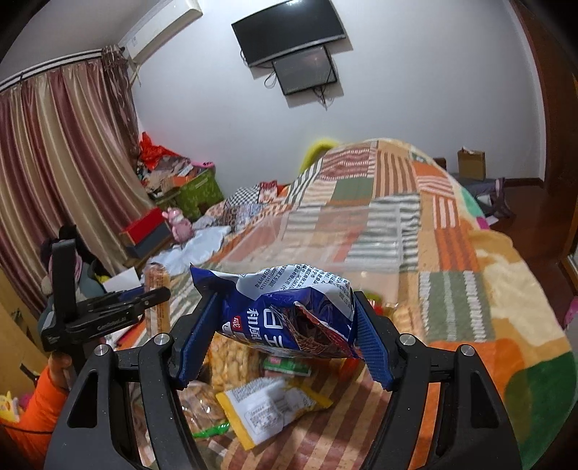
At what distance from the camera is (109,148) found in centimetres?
136.6

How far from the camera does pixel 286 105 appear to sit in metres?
1.453

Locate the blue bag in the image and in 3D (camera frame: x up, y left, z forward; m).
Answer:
(285, 310), at (-0.026, -0.001, 0.082)

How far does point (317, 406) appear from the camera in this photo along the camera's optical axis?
0.153m

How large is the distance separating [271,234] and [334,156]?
15.92 inches

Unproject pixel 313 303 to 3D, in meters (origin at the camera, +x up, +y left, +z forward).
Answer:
(-0.024, -0.011, 0.080)

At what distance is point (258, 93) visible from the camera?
1.437 m

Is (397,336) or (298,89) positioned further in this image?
(298,89)

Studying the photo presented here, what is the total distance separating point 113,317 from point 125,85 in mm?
2543

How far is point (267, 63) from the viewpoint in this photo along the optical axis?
1267 mm

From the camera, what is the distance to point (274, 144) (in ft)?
5.460

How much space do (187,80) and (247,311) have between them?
7.017 feet

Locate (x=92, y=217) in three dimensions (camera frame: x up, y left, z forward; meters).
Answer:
(0.177, 1.474, 1.257)

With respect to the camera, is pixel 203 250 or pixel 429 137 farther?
pixel 429 137

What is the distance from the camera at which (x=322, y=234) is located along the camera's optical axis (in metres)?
0.475

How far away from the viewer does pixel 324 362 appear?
0.683 ft

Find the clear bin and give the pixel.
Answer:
(346,235)

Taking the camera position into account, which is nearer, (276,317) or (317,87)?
(276,317)

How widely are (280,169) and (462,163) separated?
1405 millimetres
